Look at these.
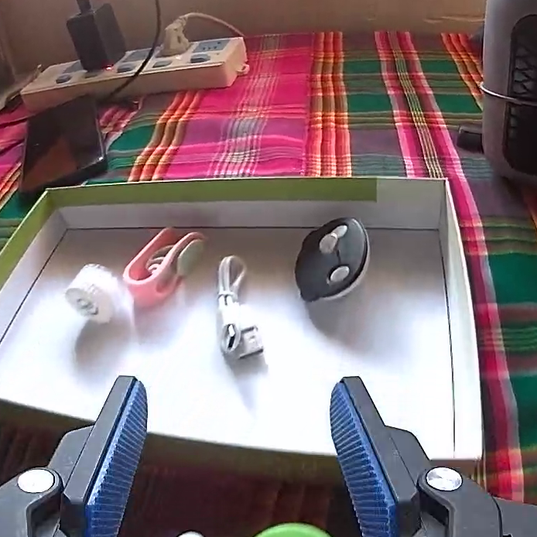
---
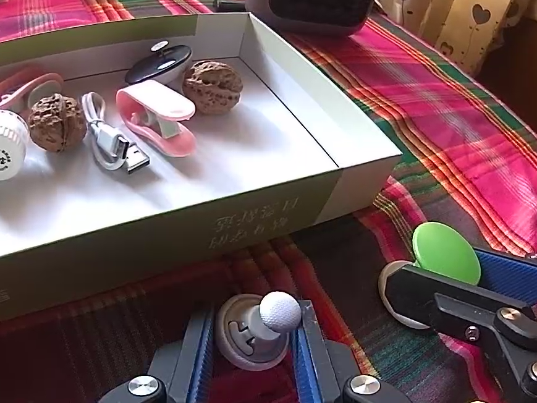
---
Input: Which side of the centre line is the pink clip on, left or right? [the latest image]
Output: left
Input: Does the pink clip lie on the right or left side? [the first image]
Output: left
